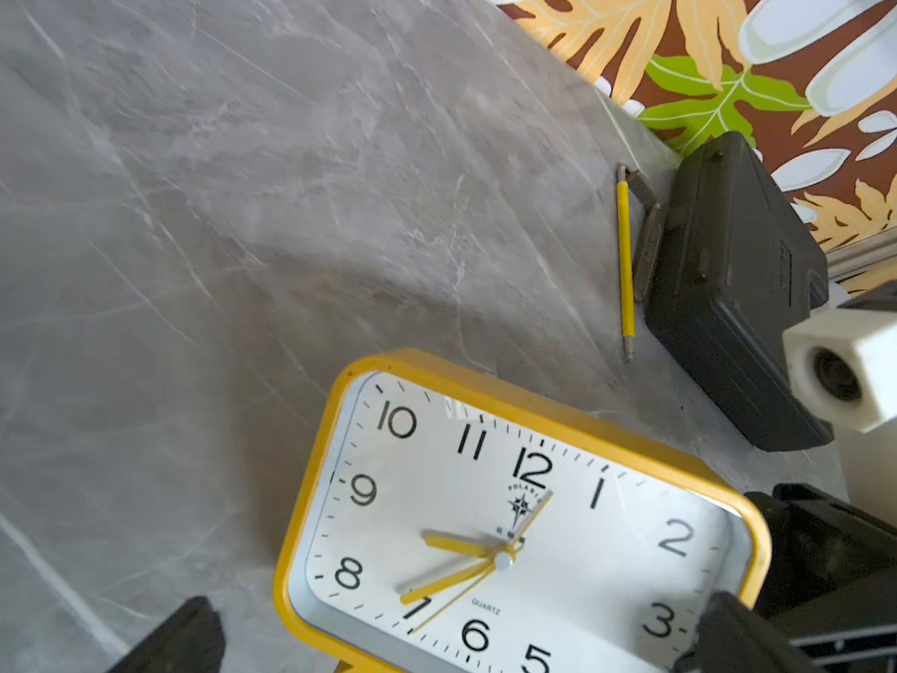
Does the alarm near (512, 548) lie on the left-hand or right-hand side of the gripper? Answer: right
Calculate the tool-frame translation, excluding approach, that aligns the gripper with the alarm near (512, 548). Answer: right 18 mm; down 39 mm
